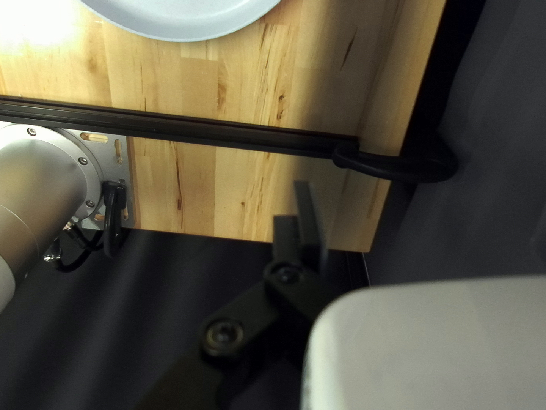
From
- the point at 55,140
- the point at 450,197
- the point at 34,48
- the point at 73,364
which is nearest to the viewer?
the point at 34,48

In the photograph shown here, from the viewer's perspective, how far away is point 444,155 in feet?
1.363

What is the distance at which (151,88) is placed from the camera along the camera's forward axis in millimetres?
389

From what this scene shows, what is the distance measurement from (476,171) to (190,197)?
1.030 ft

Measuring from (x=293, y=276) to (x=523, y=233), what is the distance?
0.339 m

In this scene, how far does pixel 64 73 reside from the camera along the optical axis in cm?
38.4

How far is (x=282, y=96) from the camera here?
39.0cm

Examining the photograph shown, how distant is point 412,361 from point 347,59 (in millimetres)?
344

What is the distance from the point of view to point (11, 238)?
12.56 inches

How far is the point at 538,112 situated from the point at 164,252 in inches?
21.44

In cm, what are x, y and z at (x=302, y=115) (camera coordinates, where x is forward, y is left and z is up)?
(39.9, -2.9, 8.9)

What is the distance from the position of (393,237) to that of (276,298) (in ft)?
1.814

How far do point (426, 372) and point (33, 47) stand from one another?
43.2 cm

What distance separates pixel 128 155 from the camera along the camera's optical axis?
0.426m

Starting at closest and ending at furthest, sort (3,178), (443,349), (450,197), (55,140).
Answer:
(443,349)
(3,178)
(55,140)
(450,197)

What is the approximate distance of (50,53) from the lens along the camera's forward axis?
374mm

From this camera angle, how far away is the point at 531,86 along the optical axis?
0.366 m

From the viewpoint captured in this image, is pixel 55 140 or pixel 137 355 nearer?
pixel 55 140

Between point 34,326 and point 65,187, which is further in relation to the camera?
point 34,326

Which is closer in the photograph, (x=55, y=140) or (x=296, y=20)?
(x=296, y=20)

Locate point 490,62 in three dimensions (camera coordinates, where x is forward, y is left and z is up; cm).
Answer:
(42.4, -22.6, 14.8)

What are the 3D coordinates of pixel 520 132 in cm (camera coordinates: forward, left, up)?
(37.6, -22.7, 6.7)

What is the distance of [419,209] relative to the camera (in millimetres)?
551
